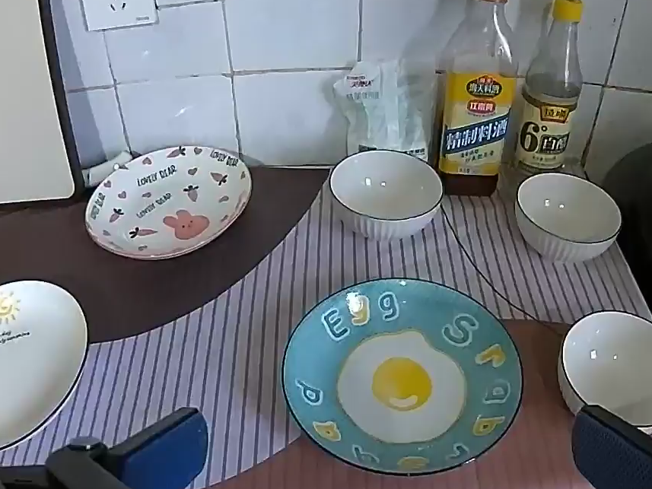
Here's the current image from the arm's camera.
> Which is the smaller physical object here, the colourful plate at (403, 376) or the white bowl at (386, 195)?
The white bowl
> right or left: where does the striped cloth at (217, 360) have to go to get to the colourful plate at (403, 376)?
Right
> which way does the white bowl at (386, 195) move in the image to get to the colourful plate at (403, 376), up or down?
Down
